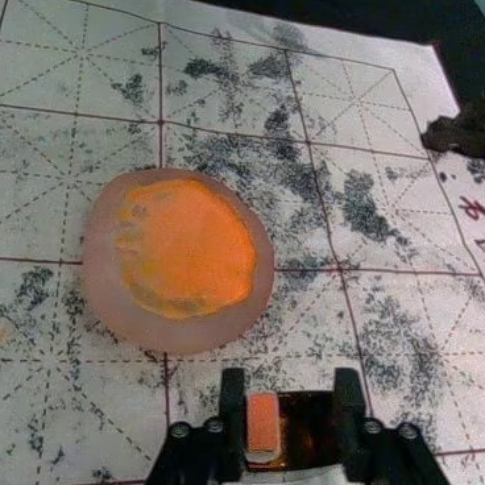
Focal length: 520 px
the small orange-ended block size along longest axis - 1.6 cm
